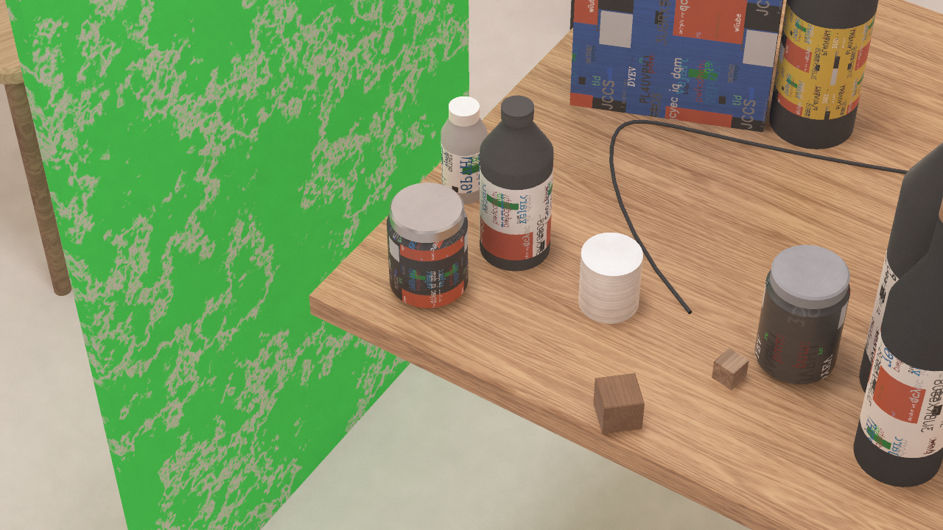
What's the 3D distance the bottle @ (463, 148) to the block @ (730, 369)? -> 1.1 ft
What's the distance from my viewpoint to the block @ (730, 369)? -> 5.3 ft
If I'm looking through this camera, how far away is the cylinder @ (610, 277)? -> 5.4 ft
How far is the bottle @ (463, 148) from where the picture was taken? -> 5.7 ft
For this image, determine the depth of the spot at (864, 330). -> 5.5 ft
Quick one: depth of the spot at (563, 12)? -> 11.1 ft
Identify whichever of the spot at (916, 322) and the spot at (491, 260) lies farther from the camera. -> the spot at (491, 260)
